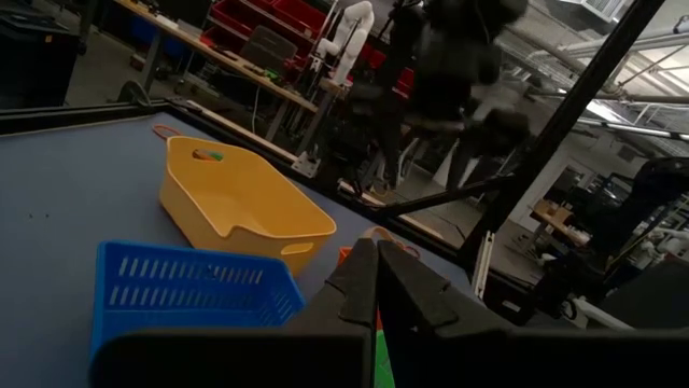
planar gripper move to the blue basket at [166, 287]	left: 6.4 inches, down: 4.5 inches
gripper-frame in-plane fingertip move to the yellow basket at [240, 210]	left: 6.5 inches, down: 5.4 inches
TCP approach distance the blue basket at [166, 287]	5.9 inches
